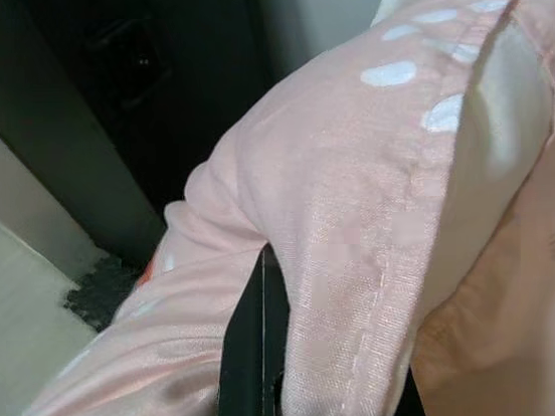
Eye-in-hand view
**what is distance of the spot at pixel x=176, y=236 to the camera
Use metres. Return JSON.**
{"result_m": 0.169}

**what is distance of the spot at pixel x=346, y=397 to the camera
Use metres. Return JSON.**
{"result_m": 0.062}

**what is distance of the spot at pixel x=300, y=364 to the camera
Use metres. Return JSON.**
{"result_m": 0.064}

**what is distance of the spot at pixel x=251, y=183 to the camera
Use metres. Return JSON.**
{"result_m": 0.102}

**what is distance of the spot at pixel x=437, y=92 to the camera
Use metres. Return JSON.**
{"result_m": 0.090}

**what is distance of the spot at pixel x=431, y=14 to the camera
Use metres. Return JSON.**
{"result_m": 0.133}

